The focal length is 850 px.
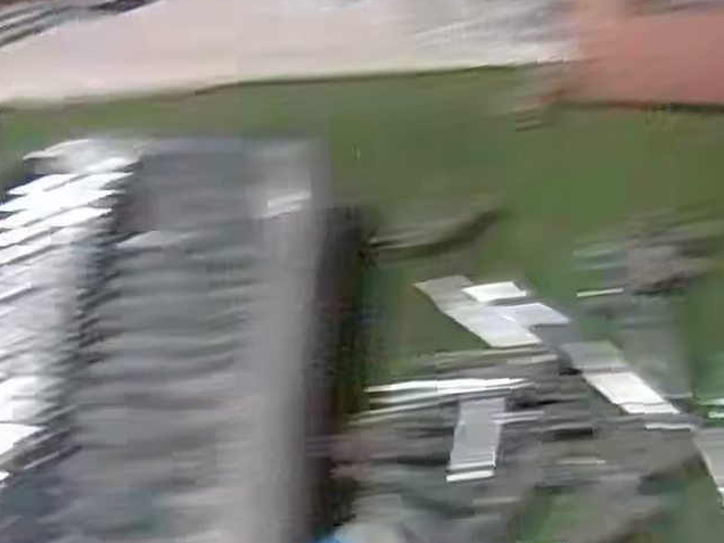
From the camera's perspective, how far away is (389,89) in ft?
1.669

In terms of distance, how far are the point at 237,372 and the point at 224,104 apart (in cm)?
20.0

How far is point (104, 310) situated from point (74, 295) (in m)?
0.017

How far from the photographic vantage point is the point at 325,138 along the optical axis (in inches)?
18.23

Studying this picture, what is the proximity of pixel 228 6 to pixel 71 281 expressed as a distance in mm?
266

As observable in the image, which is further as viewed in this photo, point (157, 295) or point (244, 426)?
point (157, 295)

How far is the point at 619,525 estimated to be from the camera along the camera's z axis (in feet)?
1.135

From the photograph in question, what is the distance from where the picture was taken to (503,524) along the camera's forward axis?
0.344 m

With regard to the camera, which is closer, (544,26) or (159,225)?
(159,225)

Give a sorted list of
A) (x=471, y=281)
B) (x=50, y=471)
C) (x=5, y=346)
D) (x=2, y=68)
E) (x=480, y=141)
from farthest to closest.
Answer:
(x=2, y=68)
(x=480, y=141)
(x=471, y=281)
(x=5, y=346)
(x=50, y=471)

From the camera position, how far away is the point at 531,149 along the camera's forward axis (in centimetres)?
46.6

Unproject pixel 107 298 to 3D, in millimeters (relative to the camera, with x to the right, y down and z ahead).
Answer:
(-121, 13, 393)

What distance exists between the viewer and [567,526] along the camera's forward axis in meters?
0.346

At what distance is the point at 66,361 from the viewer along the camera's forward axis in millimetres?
369

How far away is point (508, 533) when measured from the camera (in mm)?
342

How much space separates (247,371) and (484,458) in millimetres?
105

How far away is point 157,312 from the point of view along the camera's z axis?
39.1 cm

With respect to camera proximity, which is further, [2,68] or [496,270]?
[2,68]

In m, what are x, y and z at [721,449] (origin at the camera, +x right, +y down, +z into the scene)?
(0.140, 0.071, 0.362)

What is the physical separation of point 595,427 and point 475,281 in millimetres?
87

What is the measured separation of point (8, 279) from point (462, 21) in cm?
31.0

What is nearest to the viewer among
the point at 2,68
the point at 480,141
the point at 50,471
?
the point at 50,471

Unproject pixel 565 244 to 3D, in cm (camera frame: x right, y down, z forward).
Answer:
(9.4, -1.2, 42.9)
